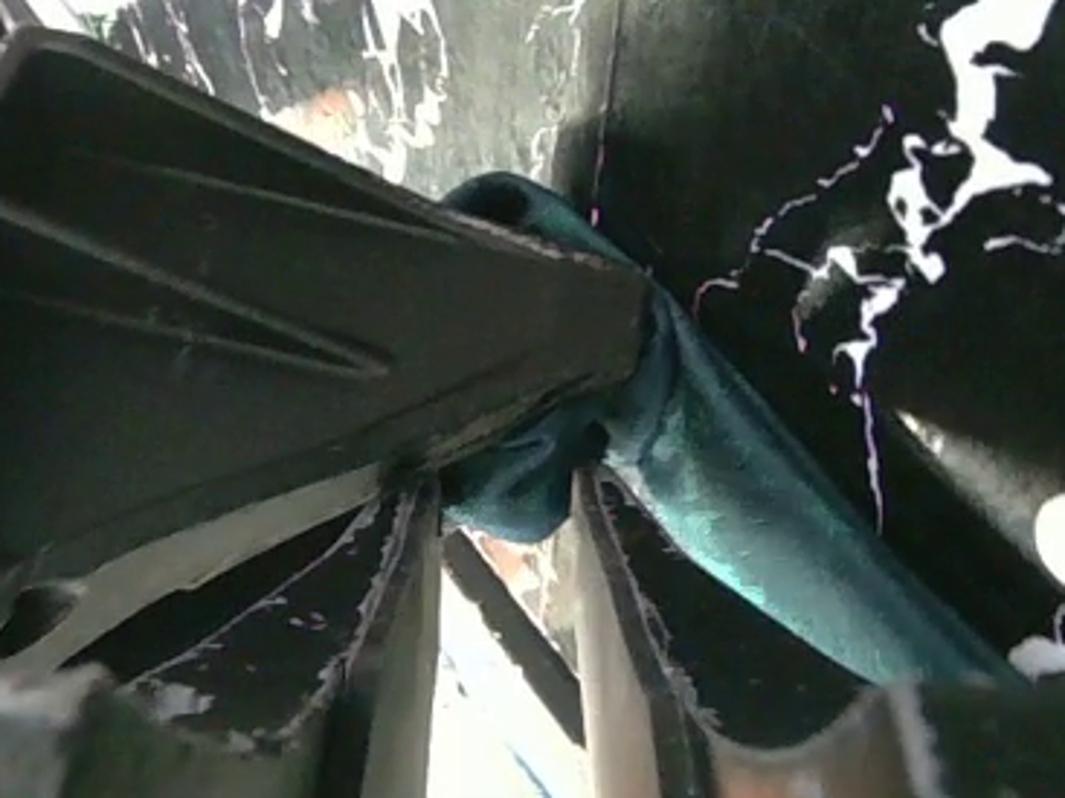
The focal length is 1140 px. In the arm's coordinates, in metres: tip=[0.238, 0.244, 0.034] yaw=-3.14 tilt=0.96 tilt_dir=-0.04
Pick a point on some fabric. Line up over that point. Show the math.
Fabric: at (686, 433)
Spot straight below the gripper: (506, 479)
Gap right in the image ≈ 0.012 m
Gap up in the image ≈ 0.007 m
Image right, in the arm's axes = (cos(yaw), sin(yaw)) = (cos(-3.14), sin(-3.14)) = (-1.000, -0.002)
Image up, in the arm's axes = (-sin(yaw), cos(yaw)) = (0.002, -1.000)
Move = gap right × image right + gap up × image up = 0.012 × (-1.000, -0.002) + 0.007 × (0.002, -1.000) = (-0.012, -0.007) m
New position = tip + move = (0.238, 0.244) + (-0.012, -0.007) = (0.226, 0.237) m
Length of the move = √((-0.012)² + (-0.007)²) = 0.014 m
Lined up before the move (within 0.02 m)? 0.014 < 0.02, so yes
